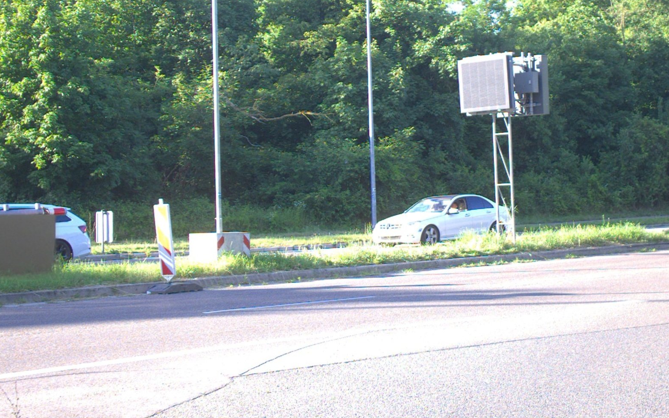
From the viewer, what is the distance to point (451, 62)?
195 ft

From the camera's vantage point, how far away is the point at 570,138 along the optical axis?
65.9 m

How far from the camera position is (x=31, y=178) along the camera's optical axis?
1980 inches

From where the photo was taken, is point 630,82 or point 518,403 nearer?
point 518,403

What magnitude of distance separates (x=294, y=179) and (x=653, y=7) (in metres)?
26.5

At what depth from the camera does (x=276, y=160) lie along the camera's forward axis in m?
56.7

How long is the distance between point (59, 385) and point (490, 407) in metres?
3.42

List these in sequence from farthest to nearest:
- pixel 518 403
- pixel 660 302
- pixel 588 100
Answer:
pixel 588 100, pixel 660 302, pixel 518 403

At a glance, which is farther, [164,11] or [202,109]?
[164,11]

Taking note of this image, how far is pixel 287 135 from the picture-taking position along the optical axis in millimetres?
66353

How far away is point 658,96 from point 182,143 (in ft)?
82.3

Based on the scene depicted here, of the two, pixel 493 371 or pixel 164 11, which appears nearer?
pixel 493 371

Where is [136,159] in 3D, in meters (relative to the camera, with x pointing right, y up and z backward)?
(-6.99, 1.72, -51.83)

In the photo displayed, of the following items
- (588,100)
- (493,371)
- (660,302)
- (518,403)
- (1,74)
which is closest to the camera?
(518,403)

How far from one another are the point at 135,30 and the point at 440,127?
43.4 feet

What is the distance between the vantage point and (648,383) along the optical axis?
10855 mm

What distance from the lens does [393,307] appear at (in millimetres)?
17968

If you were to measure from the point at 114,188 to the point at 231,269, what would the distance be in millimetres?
28001

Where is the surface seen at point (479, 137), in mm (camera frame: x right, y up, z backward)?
(6312, 3098, -63520)

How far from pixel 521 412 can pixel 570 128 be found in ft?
186

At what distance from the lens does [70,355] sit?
13340 millimetres

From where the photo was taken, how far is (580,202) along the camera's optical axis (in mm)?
61641

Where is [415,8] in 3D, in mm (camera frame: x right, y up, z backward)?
(3340, 8237, -60320)
